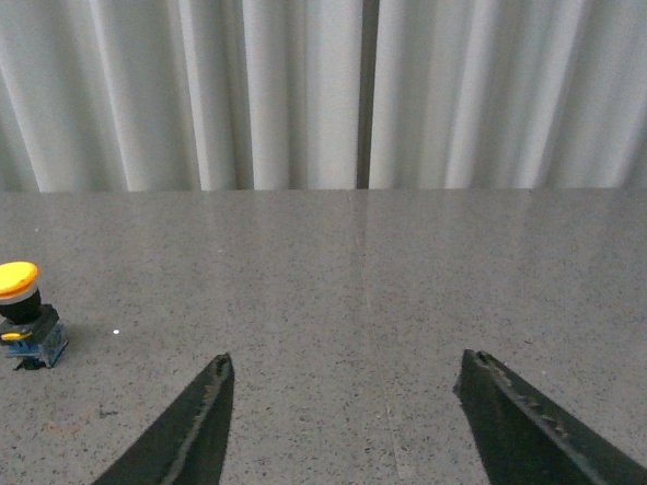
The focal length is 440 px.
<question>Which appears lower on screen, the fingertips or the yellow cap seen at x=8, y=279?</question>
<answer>the fingertips</answer>
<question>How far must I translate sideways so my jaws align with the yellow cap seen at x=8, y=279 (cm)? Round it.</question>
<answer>20 cm to the left</answer>
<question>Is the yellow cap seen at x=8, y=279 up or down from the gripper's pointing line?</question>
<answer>down</answer>
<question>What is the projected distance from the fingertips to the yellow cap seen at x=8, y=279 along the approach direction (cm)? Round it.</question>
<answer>17 cm</answer>
